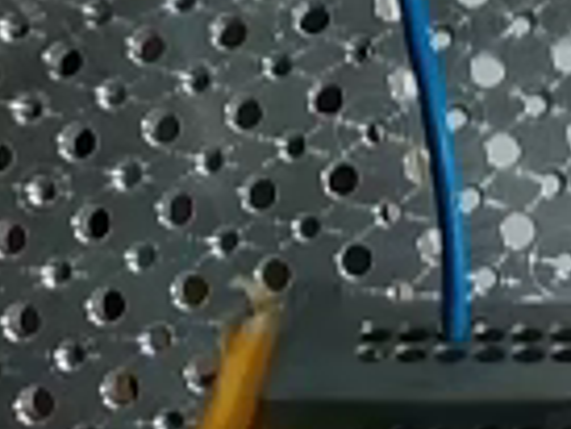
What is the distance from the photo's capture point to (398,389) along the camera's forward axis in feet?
0.37

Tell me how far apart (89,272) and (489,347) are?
0.660 ft

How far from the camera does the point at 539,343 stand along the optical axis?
118 millimetres

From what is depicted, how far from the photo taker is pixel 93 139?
1.031 feet

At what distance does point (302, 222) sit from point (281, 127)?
2.4cm

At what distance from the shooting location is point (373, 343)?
120 millimetres

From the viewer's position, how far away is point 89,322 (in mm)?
308

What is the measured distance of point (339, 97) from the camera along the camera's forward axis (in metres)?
0.31

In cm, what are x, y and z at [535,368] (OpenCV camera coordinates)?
(2.3, 1.4, 11.4)

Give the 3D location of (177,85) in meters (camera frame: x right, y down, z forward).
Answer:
(-0.026, -0.031, 0.307)

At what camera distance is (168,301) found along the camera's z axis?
305 millimetres

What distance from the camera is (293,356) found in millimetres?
119

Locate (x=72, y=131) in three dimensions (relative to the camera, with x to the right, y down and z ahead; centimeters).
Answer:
(-5.0, -2.0, 31.2)

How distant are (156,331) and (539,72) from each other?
0.363ft

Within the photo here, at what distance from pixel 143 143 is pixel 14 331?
0.177 feet

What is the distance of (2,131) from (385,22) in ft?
0.31

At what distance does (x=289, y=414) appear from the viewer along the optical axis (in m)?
0.11
